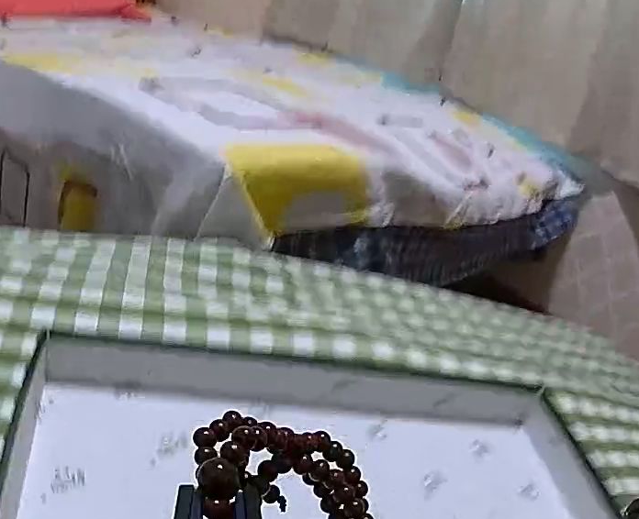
The distance between the lens and pixel (319, 88) is 122 centimetres.
The photo places pixel (396, 465) at a depth of 31 centimetres.
The estimated depth of pixel (419, 381) from the camera is 34 centimetres.
The depth of pixel (307, 347) is 37 centimetres.
The z-distance from the camera to pixel (513, 225) is 129 centimetres.
